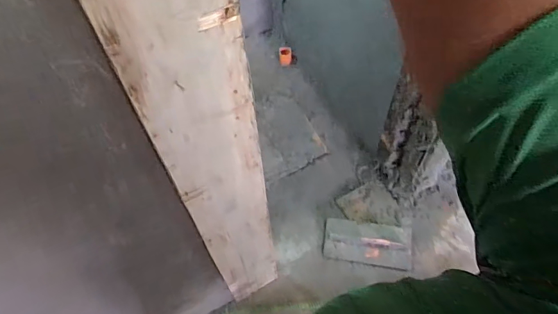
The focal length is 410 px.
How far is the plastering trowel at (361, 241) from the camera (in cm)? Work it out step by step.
Endpoints: (324, 237), (411, 250)
Physical size ≈ 34.9 cm
Size in pixels = √((411 - 324)² + (250 - 237)²) = 88 px
Distance = focal length · physical size / size in pixels = 410 · 34.9 / 88 = 162.6 cm
